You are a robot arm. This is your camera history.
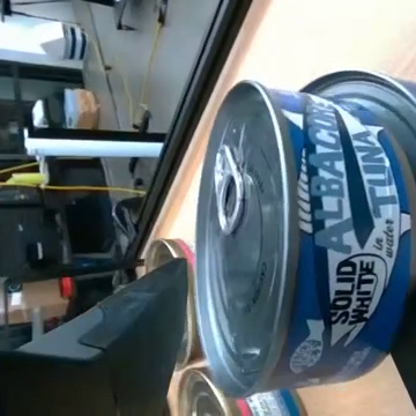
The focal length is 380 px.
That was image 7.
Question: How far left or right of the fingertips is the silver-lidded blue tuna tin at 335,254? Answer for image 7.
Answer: 0.8 centimetres to the right, approximately.

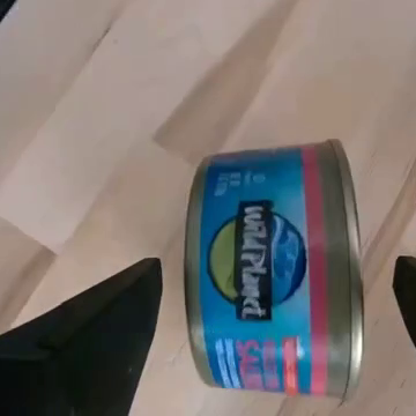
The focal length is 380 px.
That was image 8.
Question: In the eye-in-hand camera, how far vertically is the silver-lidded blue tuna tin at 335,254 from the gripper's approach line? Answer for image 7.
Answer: Around 1.8 centimetres up, I think.

